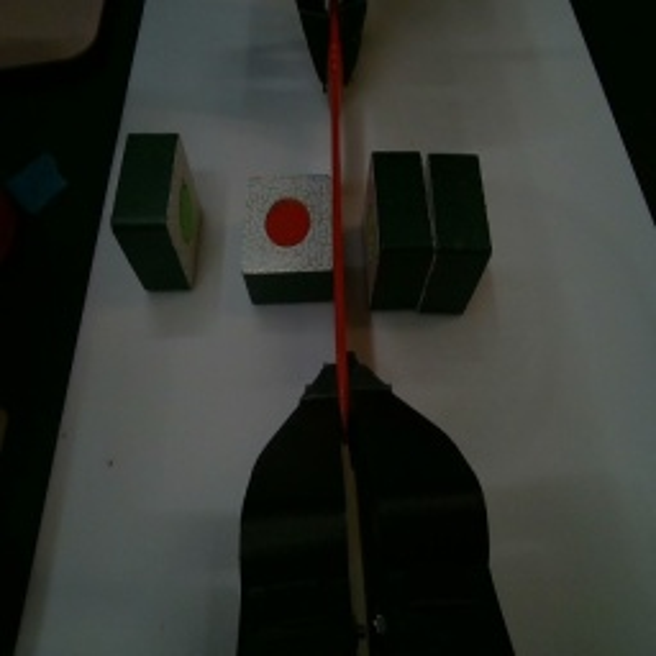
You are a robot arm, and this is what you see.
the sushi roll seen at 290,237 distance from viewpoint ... 0.148 m
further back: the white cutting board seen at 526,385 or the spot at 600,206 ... the spot at 600,206
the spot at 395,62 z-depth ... 0.200 m
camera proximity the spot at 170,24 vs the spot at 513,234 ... the spot at 513,234
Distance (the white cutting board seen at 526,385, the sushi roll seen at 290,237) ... 0.095 m
